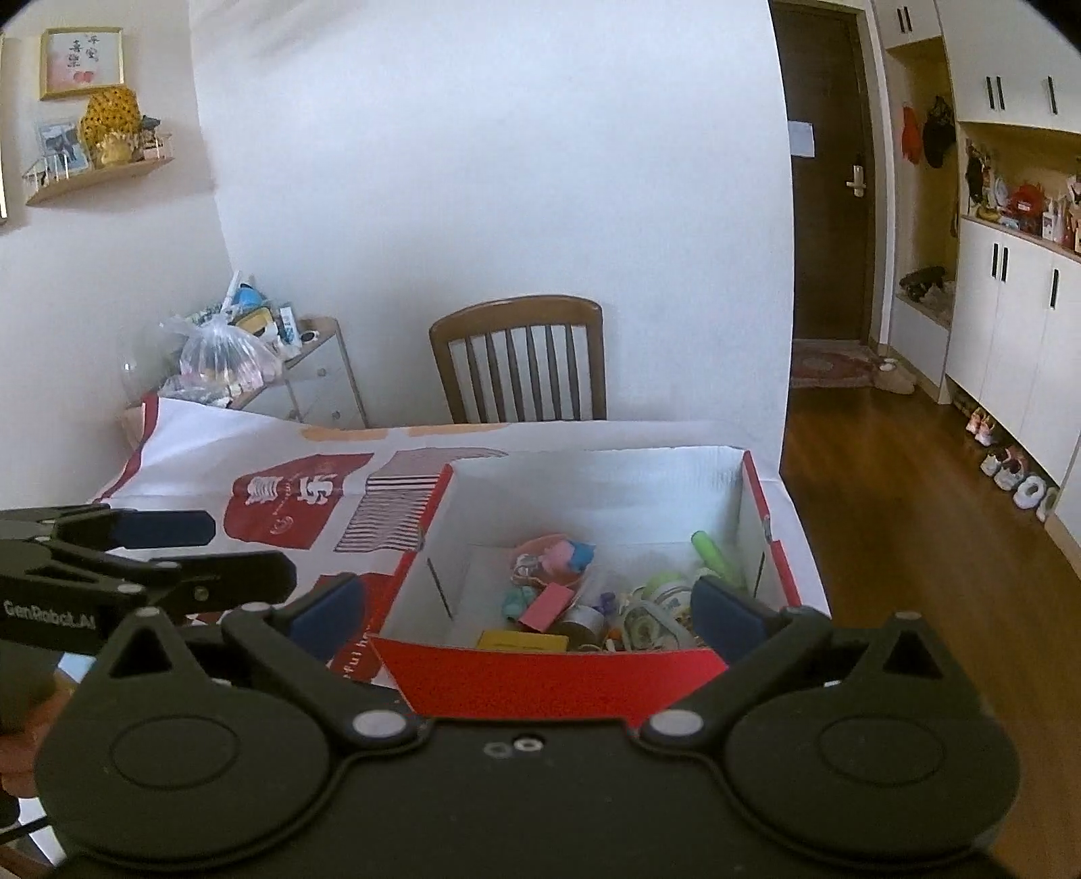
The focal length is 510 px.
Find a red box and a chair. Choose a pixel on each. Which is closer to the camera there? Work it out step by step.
Red box: at (541, 677), depth ≈ 27.9 cm
Chair: at (521, 359), depth ≈ 135.0 cm
Compare the depths: 27.9 < 135.0
Closer: red box
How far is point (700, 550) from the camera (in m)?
0.453
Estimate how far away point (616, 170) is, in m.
1.053
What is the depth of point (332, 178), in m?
1.140
